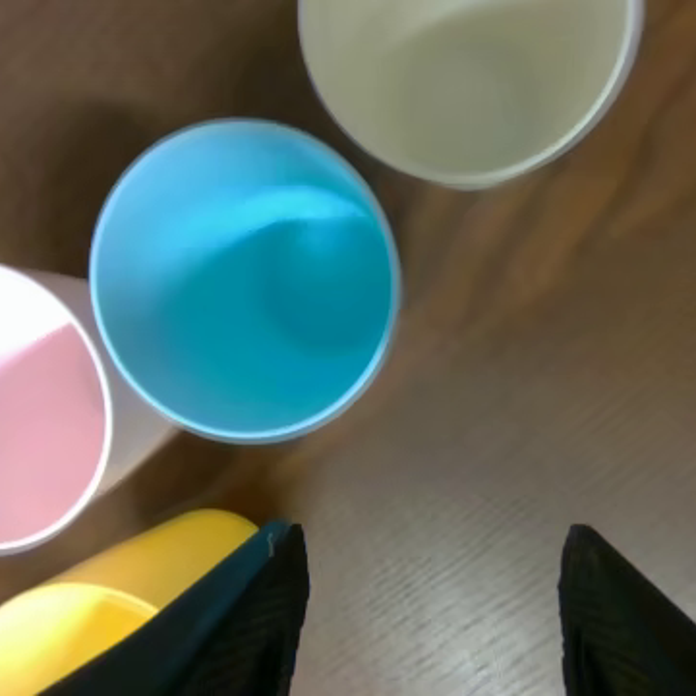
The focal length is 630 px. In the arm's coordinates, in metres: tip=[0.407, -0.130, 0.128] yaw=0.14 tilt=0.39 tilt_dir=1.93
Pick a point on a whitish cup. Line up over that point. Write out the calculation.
Whitish cup: pixel (466, 86)
Spot straight below the gripper: (460, 422)
Error right in the picture ≈ 0.002 m
Error up in the picture ≈ 0.120 m
Picture right, in the arm's axes = (cos(yaw), sin(yaw)) = (cos(0.14), sin(0.14)) = (0.990, 0.140)
Picture up, in the arm's axes = (-sin(yaw), cos(yaw)) = (-0.140, 0.990)
Move = error right * picture right + error up * picture up = 0.002 * (0.990, 0.140) + 0.120 * (-0.140, 0.990) = (-0.015, 0.119) m
New position = tip + move = (0.407, -0.130) + (-0.015, 0.119) = (0.392, -0.011) m
Distance to move = sqrt((-0.015)^2 + 0.119^2) = 0.120 m
Lined up to begin with (within 0.02 m)? 0.120 >= 0.02, so no
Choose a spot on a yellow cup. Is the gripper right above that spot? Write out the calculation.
Yellow cup: pixel (72, 617)
Spot straight below the gripper: (460, 422)
Error right in the picture ≈ -0.104 m
Error up in the picture ≈ -0.045 m
Picture right, in the arm's axes = (cos(yaw), sin(yaw)) = (cos(0.14), sin(0.14)) = (0.990, 0.140)
Picture up, in the arm's axes = (-sin(yaw), cos(yaw)) = (-0.140, 0.990)
Move = error right * picture right + error up * picture up = -0.104 * (0.990, 0.140) + (-0.045) * (-0.140, 0.990) = (-0.097, -0.059) m
New position = tip + move = (0.407, -0.130) + (-0.097, -0.059) = (0.310, -0.189) m
Distance to move = sqrt((-0.097)^2 + (-0.059)^2) = 0.114 m
Lined up (within 0.02 m)? 0.114 >= 0.02, so no
